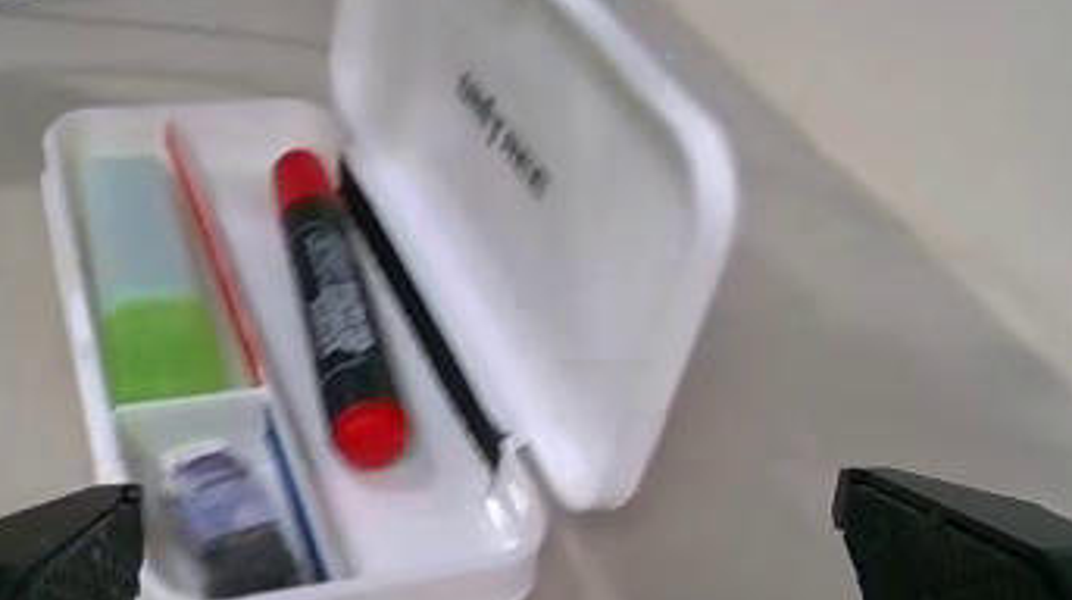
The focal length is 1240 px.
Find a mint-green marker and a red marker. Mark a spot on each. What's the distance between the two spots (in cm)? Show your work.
Mint-green marker: pixel (154, 323), depth: about 28.6 cm
Red marker: pixel (357, 379), depth: about 27.7 cm
Gap across the image: about 4.9 cm
Depth gap = 28.6 - 27.7 = 0.9 cm
Distance = sqrt(gap across the image^2 + depth gap^2) = sqrt(4.9^2 + 0.9^2) = 5.0 cm
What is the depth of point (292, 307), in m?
0.32
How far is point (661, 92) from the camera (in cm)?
20.6
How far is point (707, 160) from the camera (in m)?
0.20
